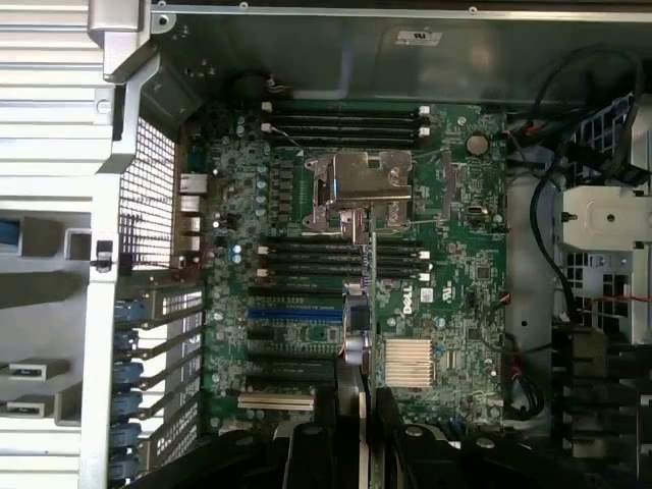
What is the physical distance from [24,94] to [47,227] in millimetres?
148

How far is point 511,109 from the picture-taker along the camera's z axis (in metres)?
0.39

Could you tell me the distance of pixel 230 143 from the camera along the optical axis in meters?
0.39

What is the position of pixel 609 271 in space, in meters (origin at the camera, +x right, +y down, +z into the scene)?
(0.232, 0.018, 0.324)

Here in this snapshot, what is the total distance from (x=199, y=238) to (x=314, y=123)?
0.508 feet

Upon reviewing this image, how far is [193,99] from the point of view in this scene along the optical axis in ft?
1.07

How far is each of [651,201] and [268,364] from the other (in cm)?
34.7

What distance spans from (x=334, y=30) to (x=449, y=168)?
0.586 feet

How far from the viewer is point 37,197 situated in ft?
1.34

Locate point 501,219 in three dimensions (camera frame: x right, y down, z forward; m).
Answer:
(0.169, -0.029, 0.383)

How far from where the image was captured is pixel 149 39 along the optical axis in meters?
0.24

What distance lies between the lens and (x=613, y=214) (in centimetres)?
31.1

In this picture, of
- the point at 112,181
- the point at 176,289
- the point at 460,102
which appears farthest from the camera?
the point at 460,102

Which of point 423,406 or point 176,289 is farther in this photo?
point 423,406

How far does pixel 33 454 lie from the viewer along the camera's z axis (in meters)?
0.40

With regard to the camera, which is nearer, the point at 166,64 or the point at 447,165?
the point at 166,64

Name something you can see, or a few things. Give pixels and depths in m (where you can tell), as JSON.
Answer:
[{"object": "metal-framed CPU socket", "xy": [398, 163]}, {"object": "gpu", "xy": [352, 337]}, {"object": "motherboard", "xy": [449, 265], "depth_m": 0.384}, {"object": "silver finned heatsink", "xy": [405, 363], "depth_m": 0.380}]

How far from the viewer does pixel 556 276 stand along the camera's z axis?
381 mm
